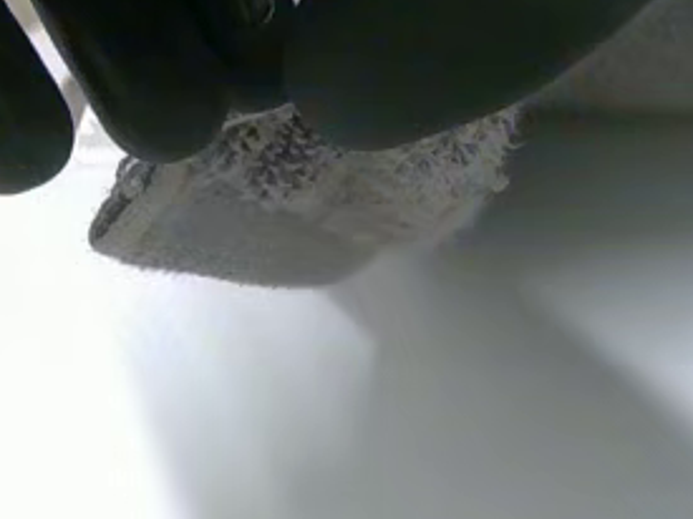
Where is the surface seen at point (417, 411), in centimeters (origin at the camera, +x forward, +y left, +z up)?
(21.1, -1.4, -3.1)

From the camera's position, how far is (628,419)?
0.182 meters

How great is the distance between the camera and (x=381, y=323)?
9.32 inches

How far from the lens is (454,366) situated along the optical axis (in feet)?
0.705

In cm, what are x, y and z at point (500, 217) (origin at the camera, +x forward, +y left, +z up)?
(24.1, -3.7, 1.0)

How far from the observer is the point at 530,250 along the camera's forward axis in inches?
8.98

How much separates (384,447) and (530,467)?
0.035 metres

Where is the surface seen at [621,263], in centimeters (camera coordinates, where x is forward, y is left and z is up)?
(21.0, -5.7, 0.0)

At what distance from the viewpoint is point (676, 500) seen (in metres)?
0.166

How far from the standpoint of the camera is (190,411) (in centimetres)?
25.3

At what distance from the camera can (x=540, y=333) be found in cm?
20.8

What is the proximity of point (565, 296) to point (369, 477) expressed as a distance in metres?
0.055

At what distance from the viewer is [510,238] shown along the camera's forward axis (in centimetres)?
23.4

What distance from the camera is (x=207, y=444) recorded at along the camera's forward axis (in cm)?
24.0
